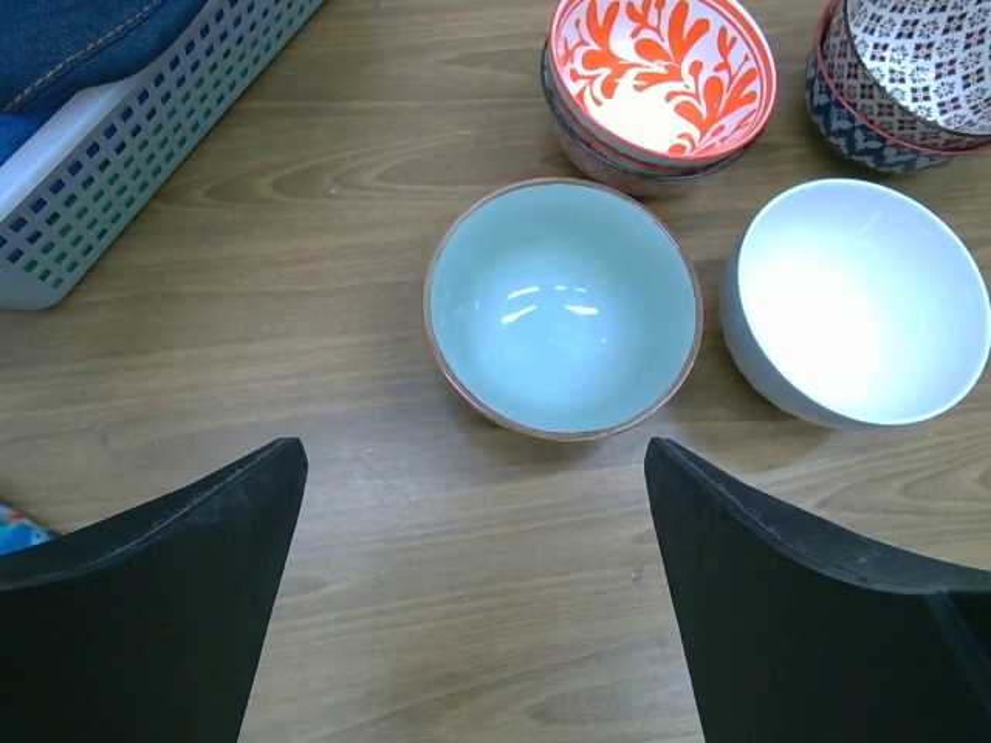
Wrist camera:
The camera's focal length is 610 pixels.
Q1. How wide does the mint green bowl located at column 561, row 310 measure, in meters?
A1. I'd put it at 0.118 meters.

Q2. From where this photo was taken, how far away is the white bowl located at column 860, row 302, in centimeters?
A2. That's 30.3 centimeters.

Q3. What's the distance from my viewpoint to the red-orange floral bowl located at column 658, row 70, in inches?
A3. I'd estimate 13.1 inches.

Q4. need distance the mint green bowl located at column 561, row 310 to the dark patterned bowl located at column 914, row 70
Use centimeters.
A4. Looks like 26.7 centimeters.

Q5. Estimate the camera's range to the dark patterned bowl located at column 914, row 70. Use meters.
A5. Around 0.354 meters.

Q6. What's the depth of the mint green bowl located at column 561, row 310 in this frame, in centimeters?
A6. The mint green bowl located at column 561, row 310 sits about 29.7 centimeters away.

